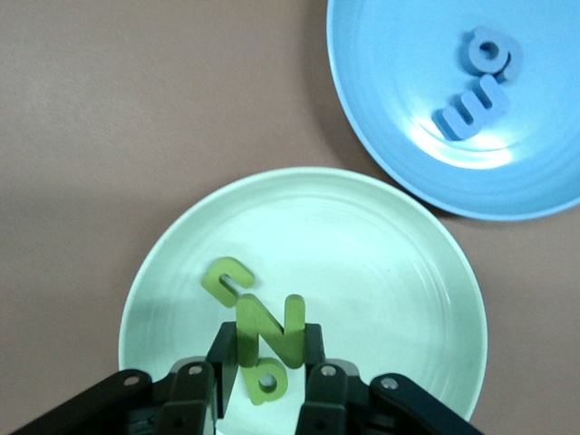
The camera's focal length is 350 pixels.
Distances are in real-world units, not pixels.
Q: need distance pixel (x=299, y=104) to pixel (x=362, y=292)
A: It comes to 11.5 centimetres.
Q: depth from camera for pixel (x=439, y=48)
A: I'd estimate 19.7 centimetres.
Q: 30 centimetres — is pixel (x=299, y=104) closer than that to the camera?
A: yes
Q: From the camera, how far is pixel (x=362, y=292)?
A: Around 20.4 centimetres.
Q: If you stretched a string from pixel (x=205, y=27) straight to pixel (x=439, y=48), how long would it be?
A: It's about 13.2 centimetres.
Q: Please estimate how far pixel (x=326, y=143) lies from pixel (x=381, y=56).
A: It comes to 5.6 centimetres.
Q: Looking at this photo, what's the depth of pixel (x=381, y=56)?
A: The camera is 19.5 centimetres from pixel (x=381, y=56).
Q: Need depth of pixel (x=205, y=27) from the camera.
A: 19.5 centimetres.
